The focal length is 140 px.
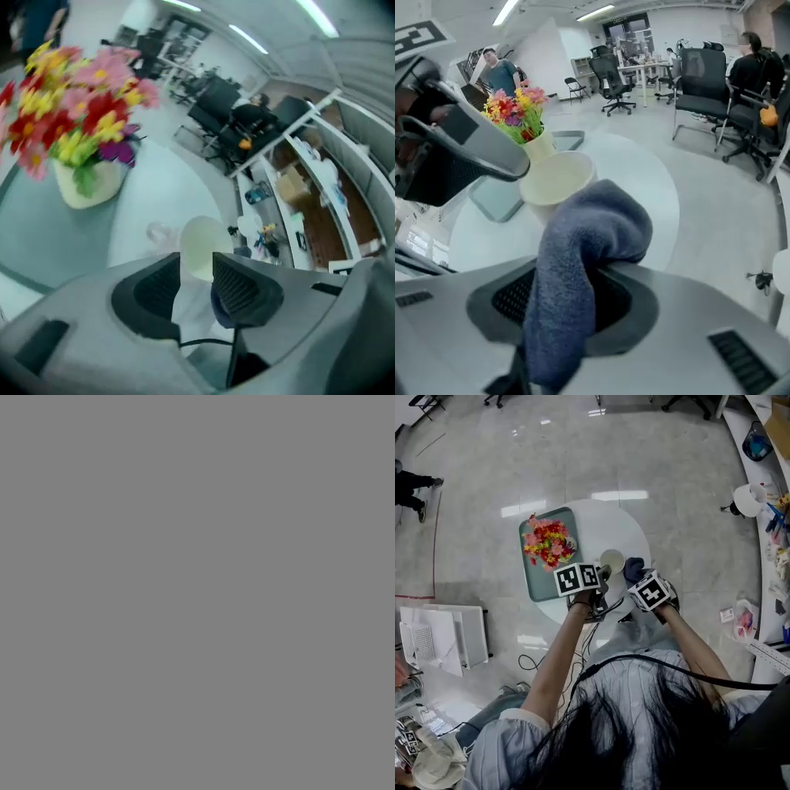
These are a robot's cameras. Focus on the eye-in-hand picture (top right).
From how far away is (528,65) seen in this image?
283.7 cm

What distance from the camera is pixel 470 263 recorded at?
164 millimetres

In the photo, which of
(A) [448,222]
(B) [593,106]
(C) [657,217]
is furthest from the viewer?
(B) [593,106]

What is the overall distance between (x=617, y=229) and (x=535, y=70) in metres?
5.127

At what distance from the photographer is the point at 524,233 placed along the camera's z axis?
0.638ft

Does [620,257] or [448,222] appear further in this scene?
[448,222]

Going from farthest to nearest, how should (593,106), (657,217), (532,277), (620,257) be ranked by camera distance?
(593,106) → (657,217) → (620,257) → (532,277)

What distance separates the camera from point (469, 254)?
17.6 centimetres

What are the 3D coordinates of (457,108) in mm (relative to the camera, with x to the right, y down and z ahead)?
(-83, -57, 50)

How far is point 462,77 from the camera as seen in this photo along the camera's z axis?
7.277ft

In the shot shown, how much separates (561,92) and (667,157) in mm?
3928

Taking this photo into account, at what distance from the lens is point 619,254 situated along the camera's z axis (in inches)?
3.89

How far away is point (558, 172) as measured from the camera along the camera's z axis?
14.9 centimetres

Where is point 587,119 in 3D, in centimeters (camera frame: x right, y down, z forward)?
(-4.2, -136.8, 220.8)

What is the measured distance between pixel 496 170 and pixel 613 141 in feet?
0.940

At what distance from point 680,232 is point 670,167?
59.6 cm

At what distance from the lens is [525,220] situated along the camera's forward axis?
21.0cm

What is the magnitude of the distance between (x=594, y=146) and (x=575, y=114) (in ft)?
9.200

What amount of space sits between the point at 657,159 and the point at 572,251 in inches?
9.66

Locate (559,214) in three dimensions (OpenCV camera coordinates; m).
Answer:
(-0.022, 0.012, 0.091)

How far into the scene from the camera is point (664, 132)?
151.2 centimetres

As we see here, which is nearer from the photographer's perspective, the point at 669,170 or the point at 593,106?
the point at 669,170

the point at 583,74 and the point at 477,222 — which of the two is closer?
the point at 477,222
